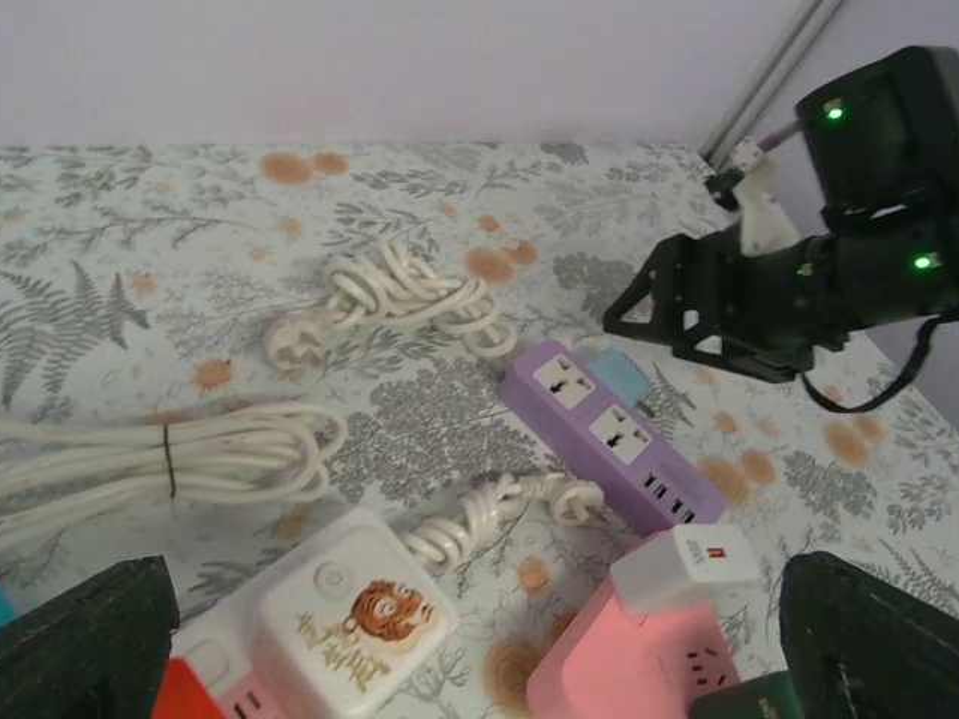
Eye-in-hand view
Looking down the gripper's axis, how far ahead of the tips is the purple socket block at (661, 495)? 10 in ahead.
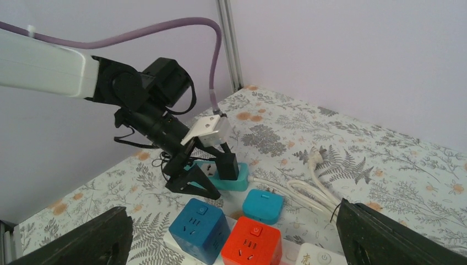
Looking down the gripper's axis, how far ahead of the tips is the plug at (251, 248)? 5 in ahead.
